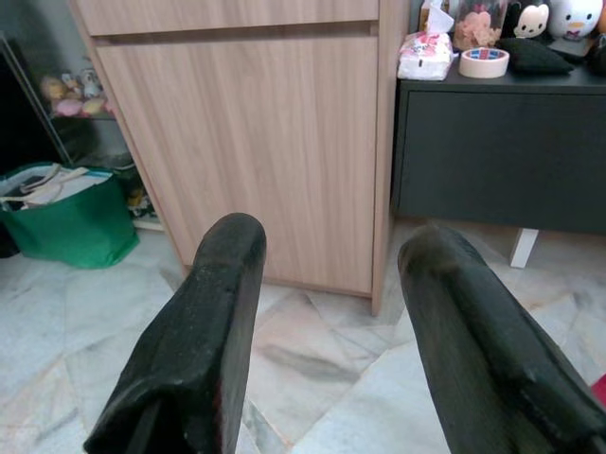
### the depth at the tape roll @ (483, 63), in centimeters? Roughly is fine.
Roughly 73 centimeters.

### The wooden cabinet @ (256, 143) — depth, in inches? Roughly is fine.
Somewhere near 29 inches.

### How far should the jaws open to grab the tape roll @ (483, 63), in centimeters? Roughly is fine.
9 centimeters

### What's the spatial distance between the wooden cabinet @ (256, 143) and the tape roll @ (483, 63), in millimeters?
It comes to 469 millimeters.

